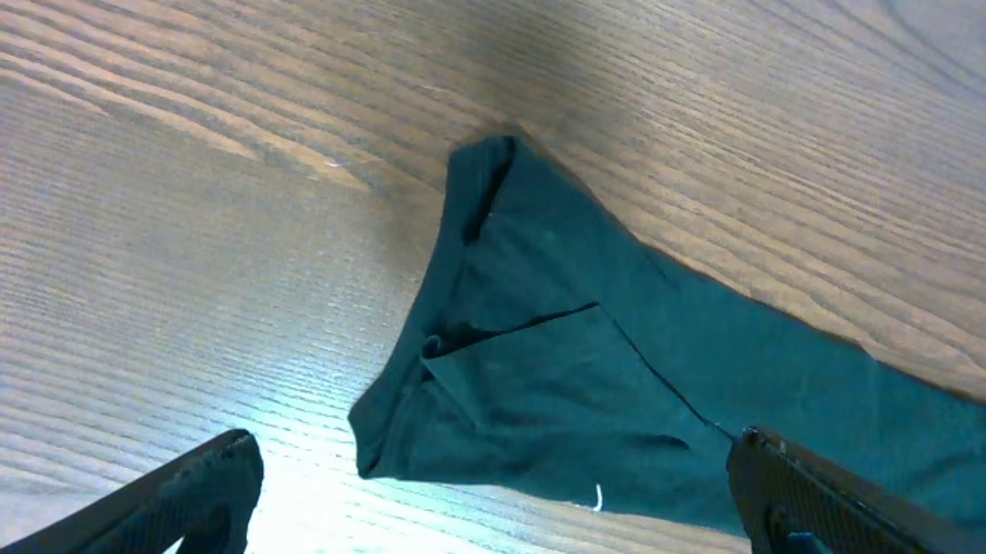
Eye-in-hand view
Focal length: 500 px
1. How far left or right should I steer the arm to line up with the dark garment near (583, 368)? Use a full sentence.
Taken left-right from the claw, the dark garment is located 5.0 cm right.
2. How much approach distance remains between the fingertips and the dark garment? Use a full sentence.
Depth-wise, along the approach, the dark garment lies in front of the fingers by 16.8 cm.
